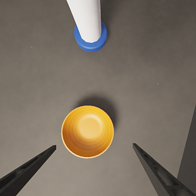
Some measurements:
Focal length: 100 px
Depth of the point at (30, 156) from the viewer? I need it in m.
0.298 metres
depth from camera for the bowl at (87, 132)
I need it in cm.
28.4 centimetres
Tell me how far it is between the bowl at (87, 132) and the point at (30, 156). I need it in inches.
6.8 inches
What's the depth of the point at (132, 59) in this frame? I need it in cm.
28.4 centimetres
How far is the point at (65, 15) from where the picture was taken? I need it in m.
0.301 metres
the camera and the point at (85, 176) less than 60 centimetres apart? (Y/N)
Y
